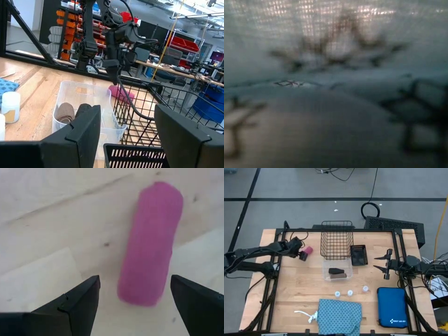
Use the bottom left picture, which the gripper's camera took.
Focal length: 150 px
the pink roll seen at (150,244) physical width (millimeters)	47
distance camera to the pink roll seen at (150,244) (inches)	5.7
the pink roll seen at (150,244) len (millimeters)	129
